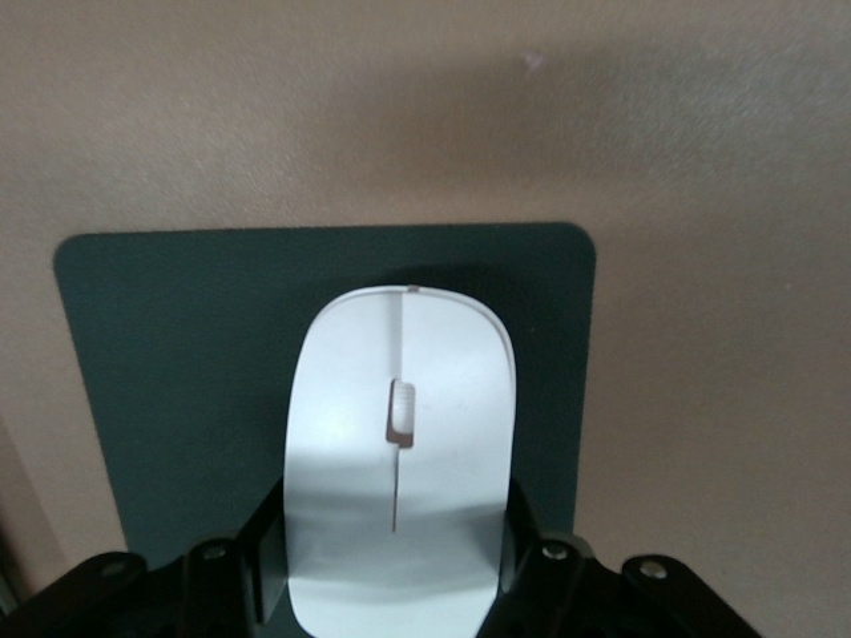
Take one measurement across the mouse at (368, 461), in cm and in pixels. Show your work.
Real span ≈ 5.6 cm
Opposite edges: (285, 456), (510, 470)
Apparent span = sqrt((510 - 285)^2 + (470 - 456)^2) = 225 px
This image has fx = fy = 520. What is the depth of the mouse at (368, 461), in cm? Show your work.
Distance = focal length * real span / apparent span = 520 * 5.6 / 225 = 12.9 cm
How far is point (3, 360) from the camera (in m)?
0.17
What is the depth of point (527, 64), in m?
0.14
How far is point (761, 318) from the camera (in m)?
0.16
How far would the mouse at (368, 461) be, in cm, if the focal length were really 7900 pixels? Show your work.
Distance = focal length * real span / apparent span = 7900 * 5.6 / 225 = 196.6 cm
